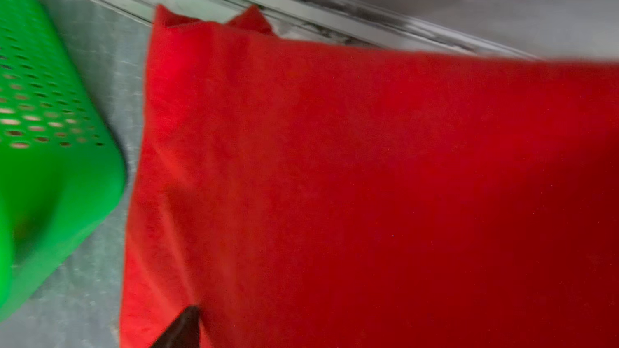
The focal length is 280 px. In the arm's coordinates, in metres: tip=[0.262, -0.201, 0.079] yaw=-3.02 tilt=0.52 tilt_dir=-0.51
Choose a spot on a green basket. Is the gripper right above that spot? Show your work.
Green basket: pixel (33, 150)
Where the gripper would land: (349, 232)
Offset right in the picture ≈ -0.169 m
Offset up in the picture ≈ 0.043 m
Picture right, in the arm's axes = (cos(yaw), sin(yaw)) = (cos(-3.02), sin(-3.02)) = (-0.993, -0.121)
Picture up, in the arm's axes = (-sin(yaw), cos(yaw)) = (0.121, -0.993)
Move = offset right × picture right + offset up × picture up = -0.169 × (-0.993, -0.121) + 0.043 × (0.121, -0.993) = (0.173, -0.022) m
Target = tip + move = (0.262, -0.201) + (0.173, -0.022) = (0.435, -0.223) m
Length of the move = √(0.173² + (-0.022)²) = 0.174 m
Lined up (within 0.02 m)? 0.174 ≥ 0.02, so no
